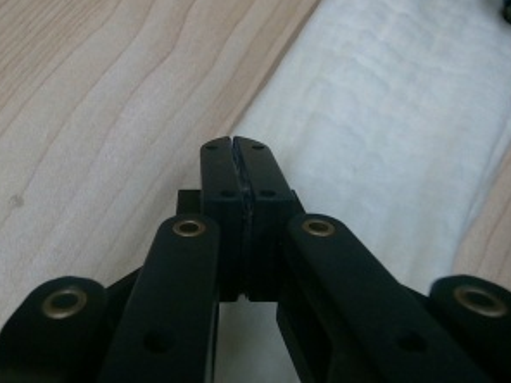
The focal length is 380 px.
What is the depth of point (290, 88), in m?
0.128
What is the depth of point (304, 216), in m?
0.079
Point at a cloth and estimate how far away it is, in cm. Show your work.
Location: (391, 131)
Opposite edges: (304, 25), (502, 158)
Apparent size = √((502 − 304)² + (158 − 25)²) = 239 px
Physical size ≈ 8.0 cm
Depth = focal length × physical size ÷ apparent size = 380 × 8.0 ÷ 239 = 12.7 cm
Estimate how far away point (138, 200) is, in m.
0.113
